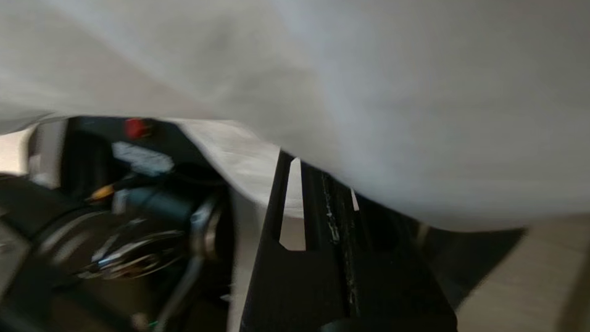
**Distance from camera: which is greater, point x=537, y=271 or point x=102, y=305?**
point x=537, y=271

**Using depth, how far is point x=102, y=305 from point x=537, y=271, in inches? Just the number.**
22.9

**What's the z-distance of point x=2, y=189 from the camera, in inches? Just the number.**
15.7

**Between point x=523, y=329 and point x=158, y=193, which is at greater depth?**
point x=523, y=329

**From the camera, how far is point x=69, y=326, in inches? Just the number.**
8.7

